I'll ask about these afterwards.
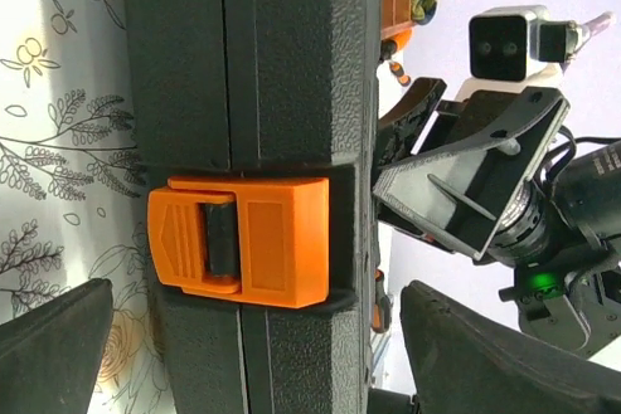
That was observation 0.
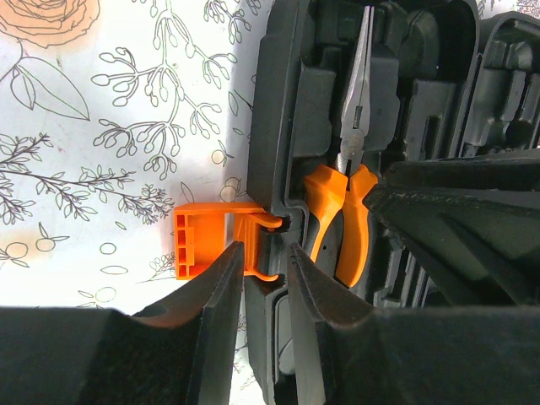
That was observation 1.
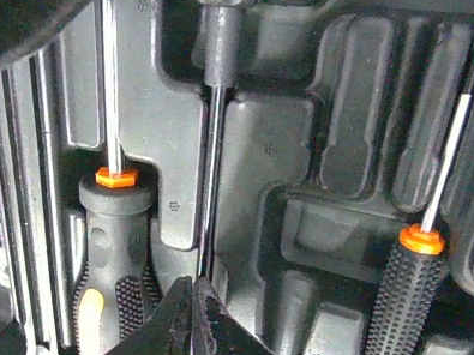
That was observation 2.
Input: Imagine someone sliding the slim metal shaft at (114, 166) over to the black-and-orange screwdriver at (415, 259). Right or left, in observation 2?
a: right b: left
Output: a: right
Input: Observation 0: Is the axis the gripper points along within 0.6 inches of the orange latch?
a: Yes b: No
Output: b: No
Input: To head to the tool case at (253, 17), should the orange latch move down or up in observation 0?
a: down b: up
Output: b: up
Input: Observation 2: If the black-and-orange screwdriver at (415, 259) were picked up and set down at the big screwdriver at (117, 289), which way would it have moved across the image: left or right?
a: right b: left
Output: b: left
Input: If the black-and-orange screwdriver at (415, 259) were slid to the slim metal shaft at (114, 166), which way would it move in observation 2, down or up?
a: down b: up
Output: b: up
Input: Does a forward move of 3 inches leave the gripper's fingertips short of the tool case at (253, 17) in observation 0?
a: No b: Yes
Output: a: No
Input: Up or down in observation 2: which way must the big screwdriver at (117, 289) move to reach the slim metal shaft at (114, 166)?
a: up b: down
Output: a: up
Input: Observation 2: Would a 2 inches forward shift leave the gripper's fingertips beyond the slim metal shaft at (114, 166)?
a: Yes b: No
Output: a: Yes
